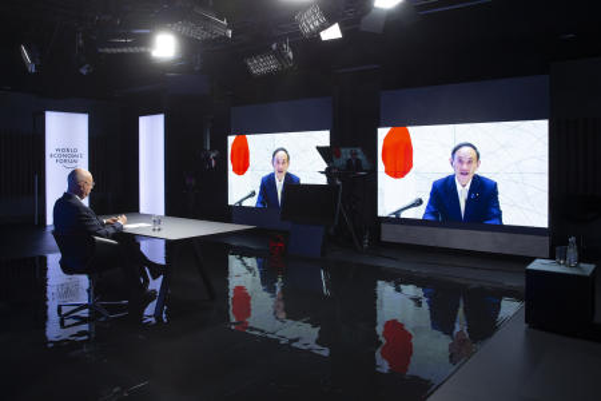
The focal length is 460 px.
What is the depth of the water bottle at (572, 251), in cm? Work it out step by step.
Endpoints: (572, 236), (572, 267)
True size ≈ 23.9 cm
Apparent size = 267 - 236 = 31 px
Depth = focal length · true size / apparent size = 460 · 23.9 / 31 = 354.6 cm
